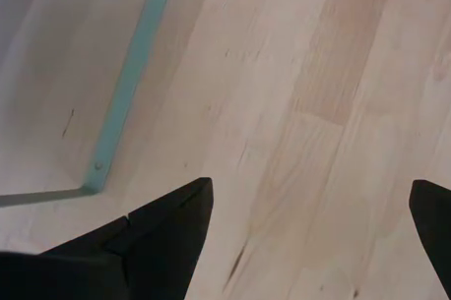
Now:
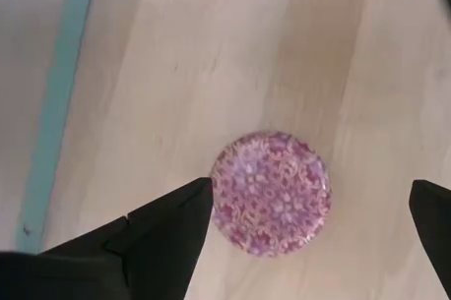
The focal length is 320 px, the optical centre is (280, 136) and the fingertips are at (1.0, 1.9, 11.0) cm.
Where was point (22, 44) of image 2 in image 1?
[111, 23]
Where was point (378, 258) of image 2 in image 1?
[372, 223]
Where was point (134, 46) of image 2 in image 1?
[197, 34]
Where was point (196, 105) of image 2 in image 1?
[239, 85]
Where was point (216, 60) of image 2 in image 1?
[259, 52]
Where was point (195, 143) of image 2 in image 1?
[236, 114]
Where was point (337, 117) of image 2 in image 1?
[352, 102]
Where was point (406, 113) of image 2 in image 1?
[407, 106]
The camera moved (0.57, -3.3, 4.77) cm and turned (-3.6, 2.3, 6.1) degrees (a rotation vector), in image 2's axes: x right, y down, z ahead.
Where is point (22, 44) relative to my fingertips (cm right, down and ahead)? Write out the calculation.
Match in image 1: (111, 23)
Lens distortion: small
Corrected for the turn = (111, 23) rotated by (3.6, -2.3, -6.1) degrees = (77, 17)
Parallax in x = 77 − 22 = 55 px
Pixels from centre = 77 − 280 = -203 px
Depth = (focal length × move right − pixels from centre × move ahead) ÷ parallax = (320 × 0.57 − (-203) × 4.77) ÷ 55 = (182.4 − (-968.31)) ÷ 55 = 1150.71 ÷ 55 = 20.9 cm
Right of the camera ≈ -17.1 cm
Down from the camera ≈ -6.1 cm
Offset = (right, down, depth) − fingertips = (-17.1, -6.1, 20.9) − (1.0, 1.9, 11.0) = (-18.1, -8.0, 9.9) cm
Between the fingers? no
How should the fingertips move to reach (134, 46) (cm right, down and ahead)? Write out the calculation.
Match in image 1: (197, 34)
Lens distortion: small
Corrected for the turn = (197, 34) rotated by (3.6, -2.3, -6.1) degrees = (169, 21)
Parallax in x = 169 − 134 = 35 px
Pixels from centre = 169 − 280 = -111 px
Depth = (focal length × move right − pixels from centre × move ahead) ÷ parallax = (320 × 0.57 − (-111) × 4.77) ÷ 35 = (182.4 − (-529.47)) ÷ 35 = 711.87 ÷ 35 = 20.3 cm
Right of the camera ≈ -9.4 cm
Down from the camera ≈ -5.8 cm
Offset = (right, down, depth) − fingertips = (-9.4, -5.8, 20.3) − (1.0, 1.9, 11.0) = (-10.4, -7.7, 9.3) cm
Between the fingers? no
